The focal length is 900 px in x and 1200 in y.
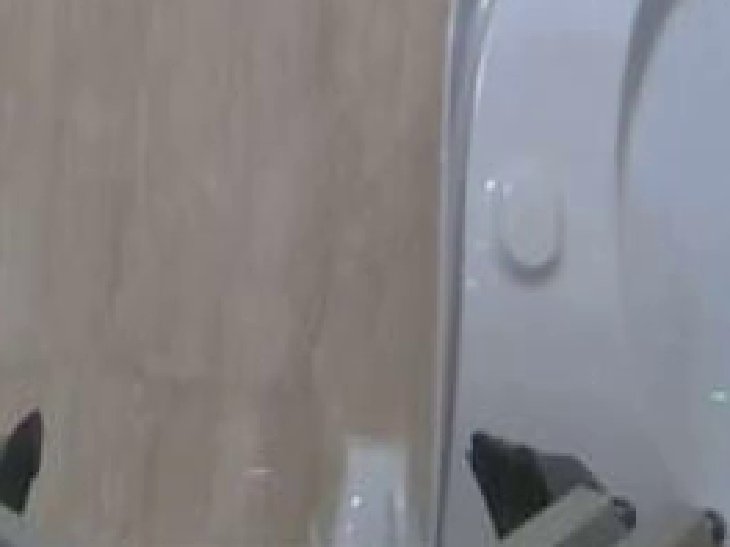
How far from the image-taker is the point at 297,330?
770 mm

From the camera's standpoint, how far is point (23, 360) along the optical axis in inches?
28.15

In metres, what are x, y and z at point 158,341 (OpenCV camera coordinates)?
(-0.174, 0.043, 0.737)

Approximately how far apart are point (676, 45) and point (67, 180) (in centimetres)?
47.4

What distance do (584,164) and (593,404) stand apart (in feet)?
0.339

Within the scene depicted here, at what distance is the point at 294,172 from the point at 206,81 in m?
0.098

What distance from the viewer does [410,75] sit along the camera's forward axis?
0.793m

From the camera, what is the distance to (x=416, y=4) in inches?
31.35

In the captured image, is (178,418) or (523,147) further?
(178,418)

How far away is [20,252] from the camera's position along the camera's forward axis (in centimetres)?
72.8

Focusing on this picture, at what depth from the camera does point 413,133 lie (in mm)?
790

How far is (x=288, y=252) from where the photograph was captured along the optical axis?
771 mm

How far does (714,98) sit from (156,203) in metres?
0.427

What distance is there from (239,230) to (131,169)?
3.97 inches

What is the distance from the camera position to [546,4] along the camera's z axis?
1.795ft

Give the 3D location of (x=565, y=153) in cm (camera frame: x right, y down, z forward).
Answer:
(10.9, -5.1, 52.3)

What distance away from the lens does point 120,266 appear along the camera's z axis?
2.421ft

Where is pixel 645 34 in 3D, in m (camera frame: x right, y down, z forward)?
(0.172, -0.114, 0.590)

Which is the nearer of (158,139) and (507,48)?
(507,48)

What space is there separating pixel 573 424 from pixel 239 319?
14.11 inches
